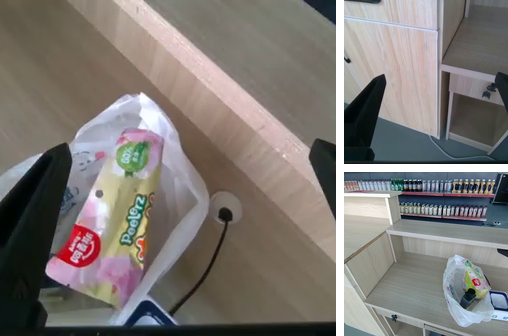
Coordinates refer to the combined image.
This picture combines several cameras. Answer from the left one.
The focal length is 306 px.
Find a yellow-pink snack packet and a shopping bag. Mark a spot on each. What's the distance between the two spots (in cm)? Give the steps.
Yellow-pink snack packet: pixel (115, 224), depth ≈ 28.9 cm
Shopping bag: pixel (101, 140), depth ≈ 40.5 cm
Difference in the image plane ≈ 9.7 cm
Depth difference = 40.5 - 28.9 = 11.6 cm
Straight-line distance = √(difference in the image plane² + depth difference²) = √(9.7² + 11.6²) = 15.1 cm
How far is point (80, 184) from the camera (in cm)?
43.7
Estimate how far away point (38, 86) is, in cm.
52.2
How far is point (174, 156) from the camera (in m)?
0.387
